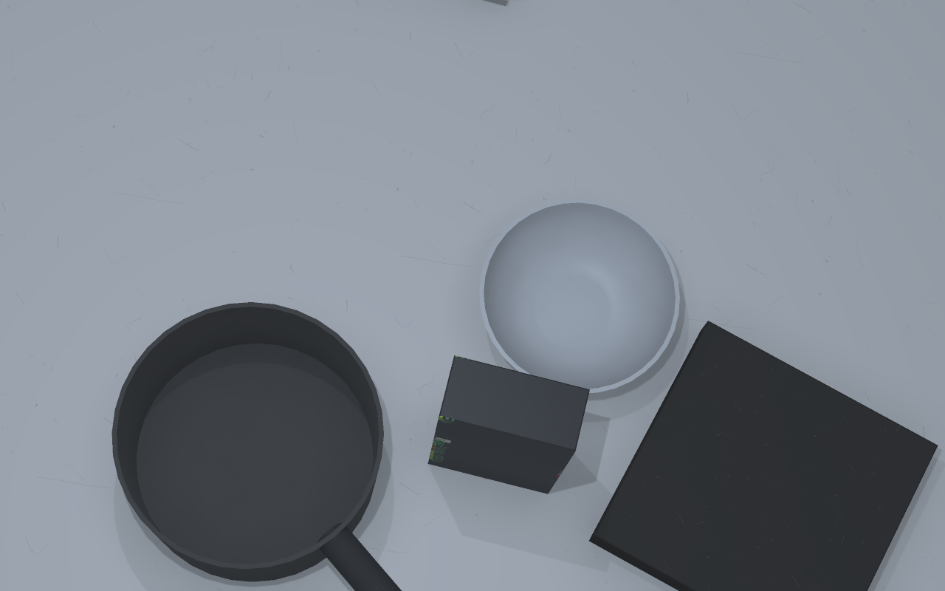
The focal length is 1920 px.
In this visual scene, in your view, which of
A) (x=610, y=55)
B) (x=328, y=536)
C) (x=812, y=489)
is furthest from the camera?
(x=610, y=55)

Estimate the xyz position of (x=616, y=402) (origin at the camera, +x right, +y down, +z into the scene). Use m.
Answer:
(0.099, 0.074, 1.322)

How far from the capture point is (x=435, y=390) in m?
1.316

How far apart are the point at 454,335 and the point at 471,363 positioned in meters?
0.176

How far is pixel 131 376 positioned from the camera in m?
1.210

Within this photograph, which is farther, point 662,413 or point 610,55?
point 610,55

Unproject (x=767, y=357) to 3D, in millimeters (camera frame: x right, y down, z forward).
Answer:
(201, 42, 1305)

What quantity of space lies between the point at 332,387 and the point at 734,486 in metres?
0.279

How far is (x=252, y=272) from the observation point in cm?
133.0

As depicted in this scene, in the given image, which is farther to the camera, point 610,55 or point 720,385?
point 610,55

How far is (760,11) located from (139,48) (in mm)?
450

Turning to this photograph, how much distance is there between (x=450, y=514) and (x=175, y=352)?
21.5cm

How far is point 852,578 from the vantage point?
1.270 metres

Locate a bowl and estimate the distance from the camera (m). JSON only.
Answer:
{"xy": [579, 294], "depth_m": 1.336}

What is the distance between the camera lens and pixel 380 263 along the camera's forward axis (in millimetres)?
1337

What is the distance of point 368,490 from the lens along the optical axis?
3.939ft

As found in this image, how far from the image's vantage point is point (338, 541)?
1191 millimetres

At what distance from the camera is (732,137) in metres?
1.377
